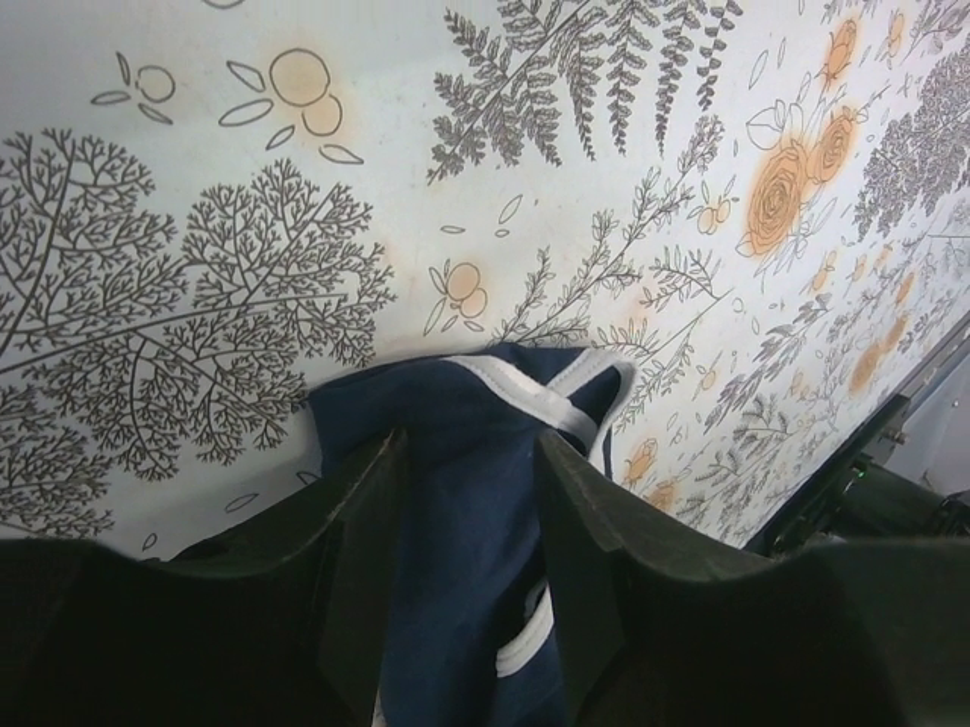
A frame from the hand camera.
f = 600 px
**How far would the fingers have to move in a straight line to touch the navy cloth located at <470, 556>?
[A] 2.2 centimeters
[B] 4.1 centimeters**
B

